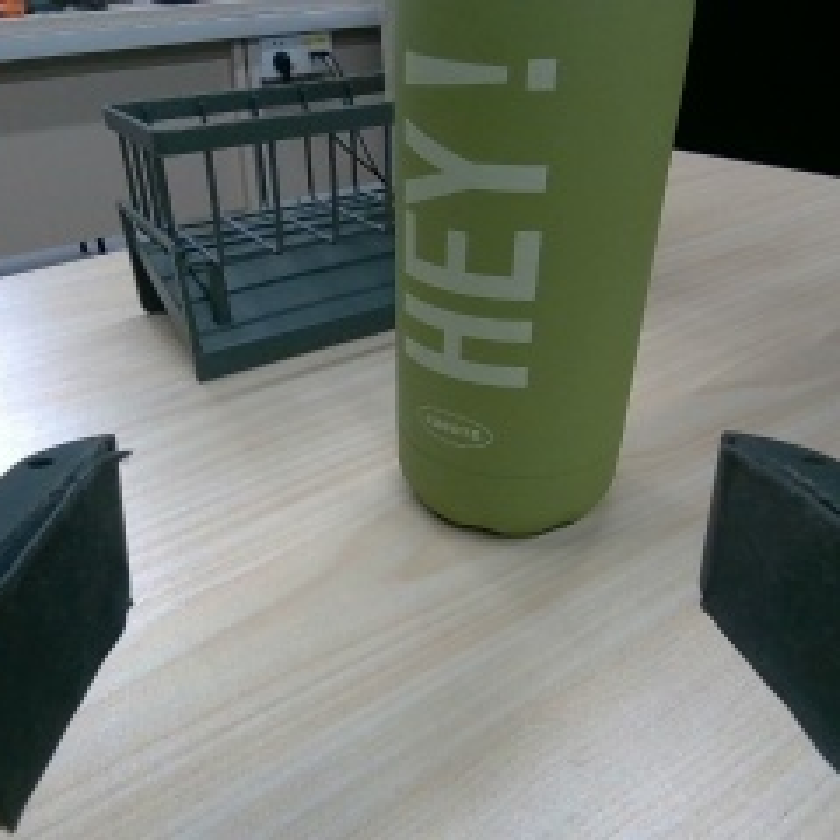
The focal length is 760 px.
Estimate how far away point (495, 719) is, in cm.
17.7
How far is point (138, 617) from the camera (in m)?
0.21
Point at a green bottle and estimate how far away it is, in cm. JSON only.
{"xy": [533, 85], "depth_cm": 16.2}
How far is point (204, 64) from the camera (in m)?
1.56
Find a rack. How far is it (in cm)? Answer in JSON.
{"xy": [260, 264], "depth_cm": 37.8}
